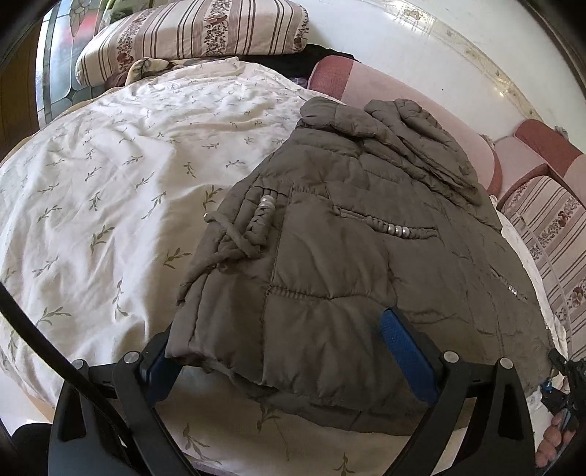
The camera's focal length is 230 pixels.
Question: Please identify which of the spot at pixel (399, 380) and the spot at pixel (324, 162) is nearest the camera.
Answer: spot at pixel (399, 380)

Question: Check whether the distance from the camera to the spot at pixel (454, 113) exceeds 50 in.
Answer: No

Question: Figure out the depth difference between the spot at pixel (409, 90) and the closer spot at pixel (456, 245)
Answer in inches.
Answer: 12.3

